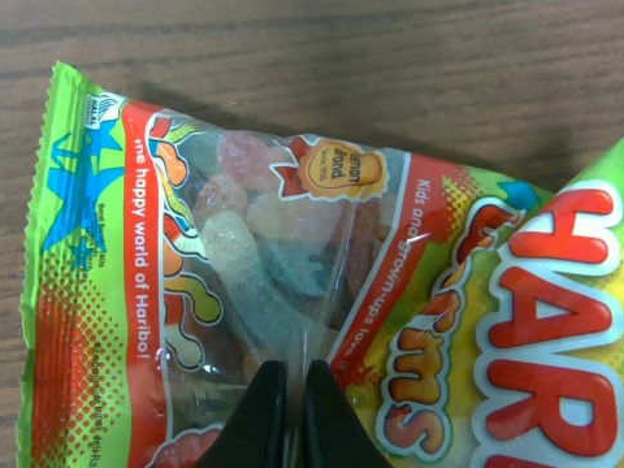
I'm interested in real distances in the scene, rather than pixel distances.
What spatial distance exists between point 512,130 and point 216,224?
9.3 cm

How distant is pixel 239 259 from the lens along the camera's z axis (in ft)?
0.352

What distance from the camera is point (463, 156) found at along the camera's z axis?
129mm

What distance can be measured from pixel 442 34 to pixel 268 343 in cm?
11.3

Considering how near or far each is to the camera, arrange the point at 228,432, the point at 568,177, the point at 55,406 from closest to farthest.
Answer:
the point at 228,432 < the point at 55,406 < the point at 568,177

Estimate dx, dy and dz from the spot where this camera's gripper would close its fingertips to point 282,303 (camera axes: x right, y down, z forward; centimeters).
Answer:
(-0.2, -1.7, 1.1)

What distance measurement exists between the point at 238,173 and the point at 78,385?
2.66 inches

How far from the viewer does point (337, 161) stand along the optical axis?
0.112 metres

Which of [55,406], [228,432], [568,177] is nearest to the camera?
[228,432]

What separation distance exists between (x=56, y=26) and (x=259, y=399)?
0.151 metres

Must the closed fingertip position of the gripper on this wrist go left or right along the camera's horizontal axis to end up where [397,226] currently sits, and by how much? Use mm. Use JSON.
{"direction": "right", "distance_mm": 27}

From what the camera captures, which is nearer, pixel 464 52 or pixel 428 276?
pixel 428 276

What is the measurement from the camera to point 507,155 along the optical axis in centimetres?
12.9

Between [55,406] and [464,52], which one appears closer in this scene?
[55,406]

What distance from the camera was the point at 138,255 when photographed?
10.8 cm

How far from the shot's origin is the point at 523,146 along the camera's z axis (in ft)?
0.425

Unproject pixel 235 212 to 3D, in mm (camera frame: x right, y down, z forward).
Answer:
(-20, -6, 109)

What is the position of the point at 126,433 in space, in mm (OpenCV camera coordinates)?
(-46, 50, 102)

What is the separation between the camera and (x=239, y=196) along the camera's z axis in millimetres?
110

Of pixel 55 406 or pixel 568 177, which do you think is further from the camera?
pixel 568 177

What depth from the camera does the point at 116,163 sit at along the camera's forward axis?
11.0 cm

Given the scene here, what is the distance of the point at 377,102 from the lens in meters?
0.135

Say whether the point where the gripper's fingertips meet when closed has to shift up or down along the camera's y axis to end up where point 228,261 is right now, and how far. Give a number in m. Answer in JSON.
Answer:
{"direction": "up", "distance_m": 0.027}

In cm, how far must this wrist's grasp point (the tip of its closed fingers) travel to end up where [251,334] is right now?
1.7

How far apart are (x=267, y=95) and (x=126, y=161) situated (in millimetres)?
51

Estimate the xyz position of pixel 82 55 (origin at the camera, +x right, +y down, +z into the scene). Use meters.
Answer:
(-0.080, -0.063, 0.143)

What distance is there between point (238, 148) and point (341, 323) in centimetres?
5.3
